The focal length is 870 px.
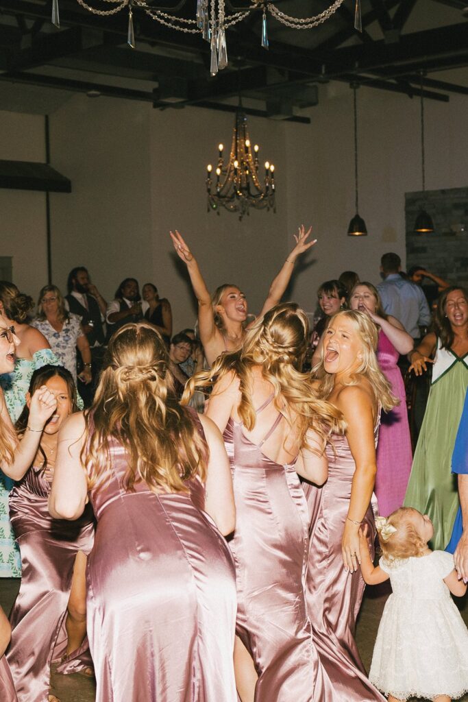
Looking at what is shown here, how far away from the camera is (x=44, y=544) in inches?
116

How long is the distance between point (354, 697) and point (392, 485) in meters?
2.30

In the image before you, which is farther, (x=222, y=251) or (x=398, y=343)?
(x=222, y=251)

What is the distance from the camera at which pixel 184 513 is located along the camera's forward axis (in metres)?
2.00

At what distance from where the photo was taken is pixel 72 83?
9633mm

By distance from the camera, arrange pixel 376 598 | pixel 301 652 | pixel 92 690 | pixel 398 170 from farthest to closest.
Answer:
pixel 398 170, pixel 376 598, pixel 92 690, pixel 301 652

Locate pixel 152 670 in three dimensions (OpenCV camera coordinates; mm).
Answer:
(-181, 709, 1929)

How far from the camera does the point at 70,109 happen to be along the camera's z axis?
11305 millimetres

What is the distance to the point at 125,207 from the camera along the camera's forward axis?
34.5 feet

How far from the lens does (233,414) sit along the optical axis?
246 centimetres

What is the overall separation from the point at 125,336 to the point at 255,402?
1.66 feet

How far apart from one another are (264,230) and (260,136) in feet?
3.98

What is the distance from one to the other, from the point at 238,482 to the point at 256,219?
29.8ft

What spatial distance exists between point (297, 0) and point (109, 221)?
3.46 metres

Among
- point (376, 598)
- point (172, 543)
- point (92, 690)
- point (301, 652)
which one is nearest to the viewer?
point (172, 543)

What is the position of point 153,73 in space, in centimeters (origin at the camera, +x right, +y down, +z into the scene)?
(-87, -299, 937)

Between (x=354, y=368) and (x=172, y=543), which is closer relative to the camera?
(x=172, y=543)

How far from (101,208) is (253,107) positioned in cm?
242

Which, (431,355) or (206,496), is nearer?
(206,496)

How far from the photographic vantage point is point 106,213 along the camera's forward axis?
35.4 ft

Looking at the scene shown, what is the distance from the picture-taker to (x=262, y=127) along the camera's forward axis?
445 inches

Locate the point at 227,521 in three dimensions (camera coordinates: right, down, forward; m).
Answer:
(-0.02, 0.41, 2.11)

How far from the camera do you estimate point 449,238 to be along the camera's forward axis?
33.9 ft
